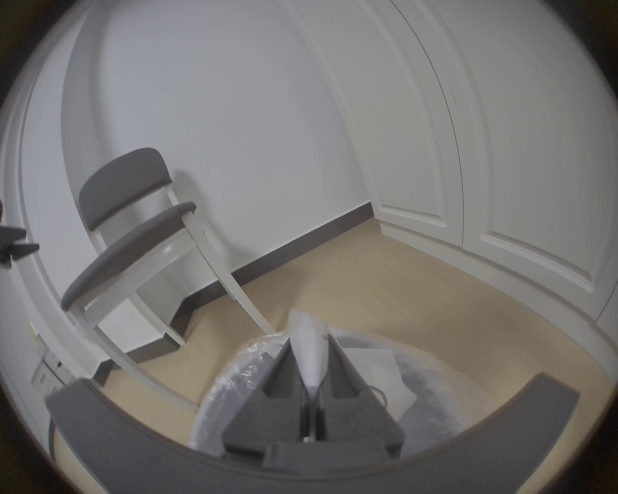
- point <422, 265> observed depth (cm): 47.5
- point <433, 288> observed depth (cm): 38.6
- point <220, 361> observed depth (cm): 44.0
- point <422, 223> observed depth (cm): 44.5
